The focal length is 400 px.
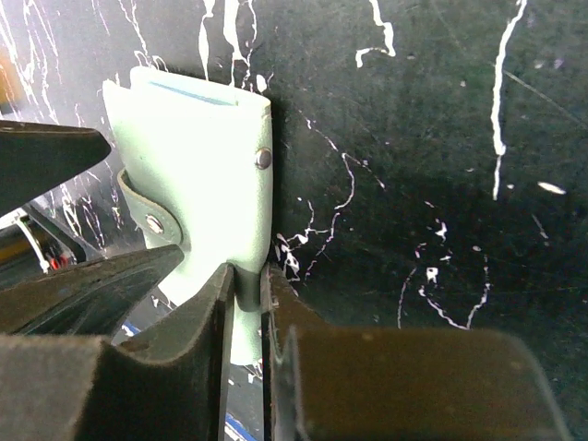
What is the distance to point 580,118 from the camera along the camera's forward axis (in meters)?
0.07

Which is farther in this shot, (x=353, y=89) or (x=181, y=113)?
(x=181, y=113)

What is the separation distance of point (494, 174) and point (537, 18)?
0.03 m

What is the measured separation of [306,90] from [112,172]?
0.495 feet

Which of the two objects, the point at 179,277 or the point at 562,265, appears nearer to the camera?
the point at 562,265

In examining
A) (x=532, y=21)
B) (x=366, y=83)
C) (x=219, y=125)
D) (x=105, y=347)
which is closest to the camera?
(x=105, y=347)

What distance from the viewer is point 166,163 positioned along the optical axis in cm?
14.8

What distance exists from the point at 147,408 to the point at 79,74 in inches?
7.95

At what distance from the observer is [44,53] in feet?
0.70

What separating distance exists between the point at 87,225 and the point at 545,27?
0.970 ft

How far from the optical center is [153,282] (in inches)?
5.79

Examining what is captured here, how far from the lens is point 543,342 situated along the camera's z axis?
0.315 ft

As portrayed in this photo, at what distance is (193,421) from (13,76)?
0.30 meters

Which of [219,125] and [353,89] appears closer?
[353,89]

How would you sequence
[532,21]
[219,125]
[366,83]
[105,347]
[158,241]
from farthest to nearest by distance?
[158,241]
[219,125]
[366,83]
[532,21]
[105,347]

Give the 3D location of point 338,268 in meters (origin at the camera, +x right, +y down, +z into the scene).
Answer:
(0.014, 0.015, 0.131)

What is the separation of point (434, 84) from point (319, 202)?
4.9 centimetres

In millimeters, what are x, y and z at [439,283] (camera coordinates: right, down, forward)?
(38, 17, 108)

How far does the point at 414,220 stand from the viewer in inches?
4.15

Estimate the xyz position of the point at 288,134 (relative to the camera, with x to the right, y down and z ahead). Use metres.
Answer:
(-0.002, -0.026, 0.121)

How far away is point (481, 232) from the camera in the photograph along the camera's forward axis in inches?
3.74

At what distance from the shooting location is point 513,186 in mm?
87

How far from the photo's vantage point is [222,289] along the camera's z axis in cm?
11.3
